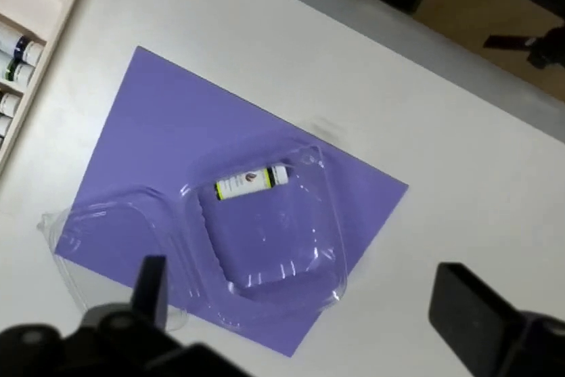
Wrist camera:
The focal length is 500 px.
narrower than 50 centimetres, the purple mat? Reply YES or NO.

YES

Please give distance of the purple mat seen at (153, 124) from the table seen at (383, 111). (in cm) Roughly is fine. Say it as you would aloud.

Twenty-four centimetres

Give me the depth of the purple mat. (in cm) Roughly is fine. Say it as you would aloud.

Fifty-three centimetres

